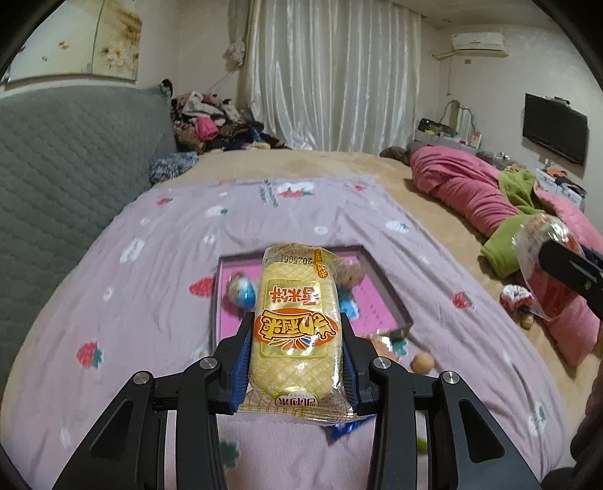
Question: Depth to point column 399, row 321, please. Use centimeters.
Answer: About 35.8 cm.

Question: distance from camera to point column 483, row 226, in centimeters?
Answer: The camera is 59.7 cm from point column 483, row 226.

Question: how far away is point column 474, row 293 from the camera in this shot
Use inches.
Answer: That's 16.3 in.

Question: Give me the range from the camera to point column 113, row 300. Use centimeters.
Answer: 34.5 cm from the camera.

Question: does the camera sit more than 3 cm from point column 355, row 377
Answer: yep

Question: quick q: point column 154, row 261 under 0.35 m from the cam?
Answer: nope

